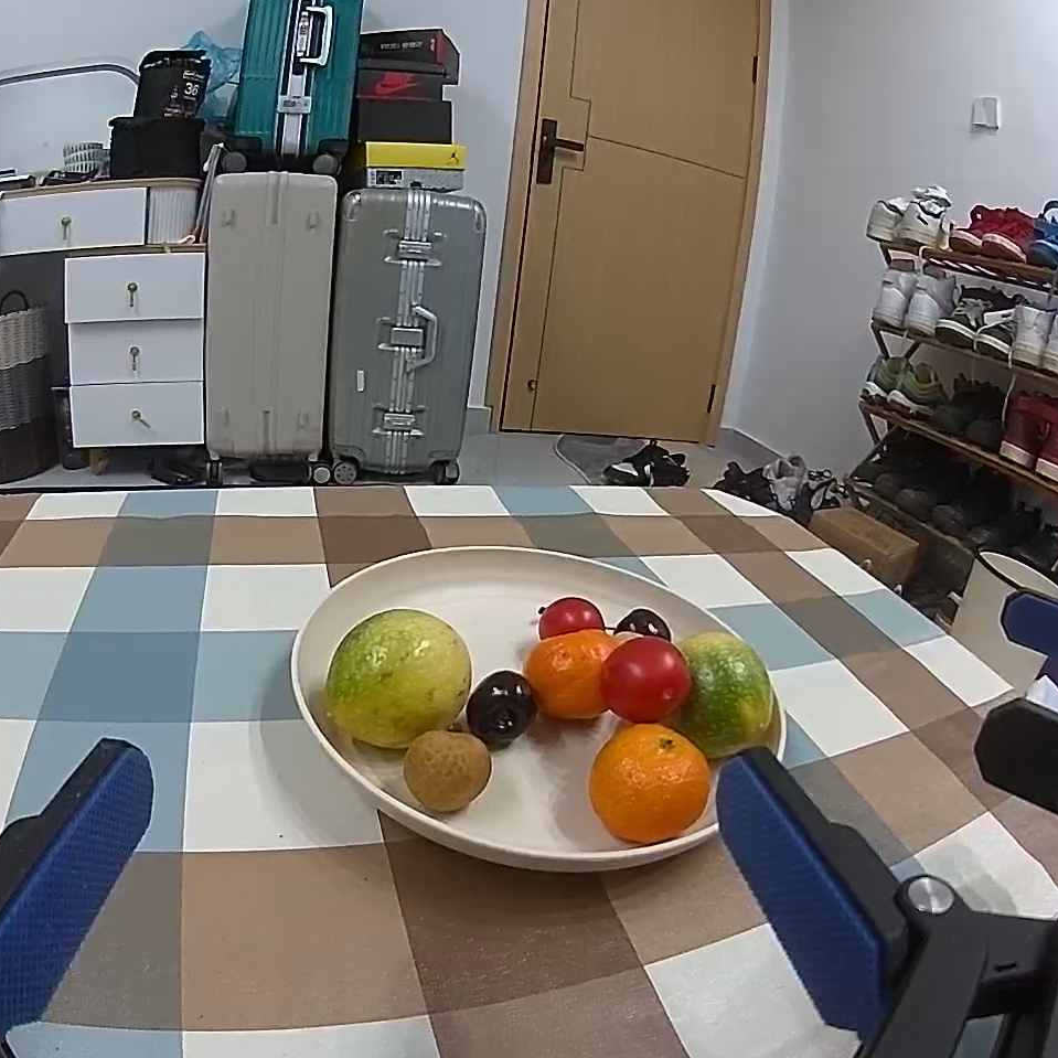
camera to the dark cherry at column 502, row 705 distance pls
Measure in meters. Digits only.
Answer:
0.280
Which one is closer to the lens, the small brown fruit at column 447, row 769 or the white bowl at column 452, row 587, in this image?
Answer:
small brown fruit
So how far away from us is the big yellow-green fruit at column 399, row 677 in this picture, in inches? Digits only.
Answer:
10.1
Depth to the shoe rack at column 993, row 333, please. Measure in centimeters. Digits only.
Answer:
117.9
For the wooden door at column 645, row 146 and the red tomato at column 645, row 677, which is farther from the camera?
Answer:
wooden door
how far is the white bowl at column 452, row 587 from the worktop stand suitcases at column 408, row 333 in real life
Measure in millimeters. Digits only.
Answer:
1525
